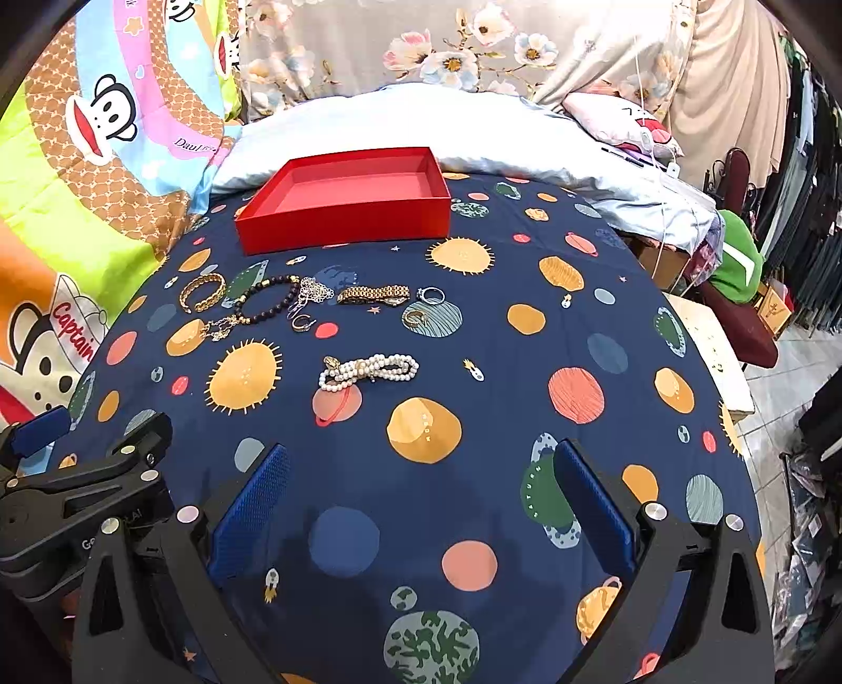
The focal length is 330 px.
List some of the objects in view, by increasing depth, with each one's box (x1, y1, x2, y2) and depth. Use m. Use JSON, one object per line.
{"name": "white pearl bracelet", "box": [319, 354, 419, 392], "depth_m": 0.223}
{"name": "gold ring", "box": [403, 309, 427, 328], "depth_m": 0.269}
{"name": "gold bracelet", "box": [337, 285, 410, 307], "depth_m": 0.279}
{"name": "red box", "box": [235, 147, 451, 255], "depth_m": 0.433}
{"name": "white pillow", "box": [564, 93, 684, 162], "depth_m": 0.733}

